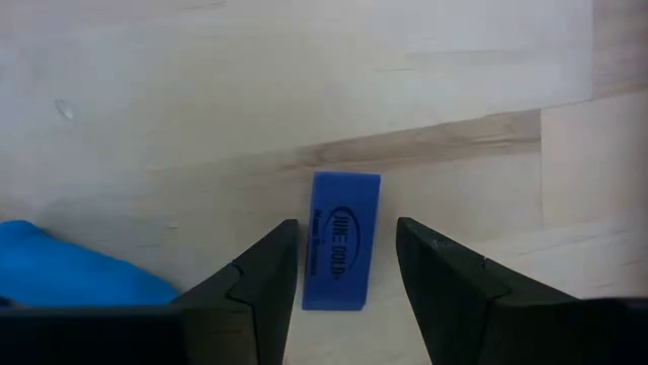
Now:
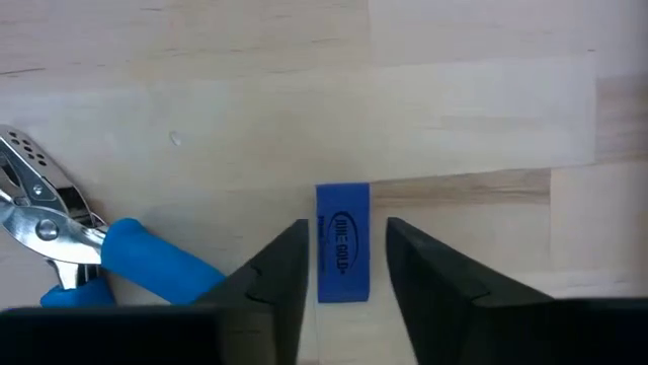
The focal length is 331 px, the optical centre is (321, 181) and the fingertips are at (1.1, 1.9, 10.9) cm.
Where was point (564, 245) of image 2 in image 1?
[557, 199]
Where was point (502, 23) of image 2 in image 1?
out of view
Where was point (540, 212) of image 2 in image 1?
[529, 162]
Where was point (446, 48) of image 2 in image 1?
out of view
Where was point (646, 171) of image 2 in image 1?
[647, 103]
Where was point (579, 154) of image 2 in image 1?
[573, 90]
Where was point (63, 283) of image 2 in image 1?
out of view
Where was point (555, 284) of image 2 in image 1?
[547, 244]
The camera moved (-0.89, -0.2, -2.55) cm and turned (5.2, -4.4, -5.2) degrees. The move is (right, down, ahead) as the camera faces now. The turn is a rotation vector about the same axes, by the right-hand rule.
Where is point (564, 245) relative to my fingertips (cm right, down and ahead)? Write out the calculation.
Same point in image 1: (557, 199)
Lens distortion: small
With the camera's turn undone = (557, 199) rotated by (-5.2, 4.4, 5.2) degrees = (597, 256)
Parallax in x = 597 - 564 = 33 px
Pixels from centre = 597 - 321 = 276 px
Depth = (focal length · move right - pixels from centre · move ahead) / parallax = (331 · (-0.89) - 276 · (-2.55)) / 33 = (-294.59 - (-703.8)) / 33 = 409.21 / 33 = 12.4 cm
Right of the camera = (x - centre x) · depth / focal length = (564 - 321) · 12.4 / 331 = 9.1 cm
Down from the camera = (y - centre y) · depth / focal length = (245 - 181) · 12.4 / 331 = 2.4 cm
From the fingertips = (right, down, depth) - fingertips = (9.1, 2.4, 12.4) - (1.1, 1.9, 10.9) = (8.0, 0.5, 1.5) cm
Between the fingers? no
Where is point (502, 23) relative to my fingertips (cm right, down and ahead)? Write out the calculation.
Same point in image 1: out of view, so can't triangulate
Depth by eye ≈ 12.0 cm
Right of the camera ≈ 6.7 cm
Down from the camera ≈ -5.8 cm
From the fingertips = (right, down, depth) - fingertips = (6.7, -5.8, 12.0) - (1.1, 1.9, 10.9) = (5.6, -7.7, 1.1) cm
Between the fingers? no
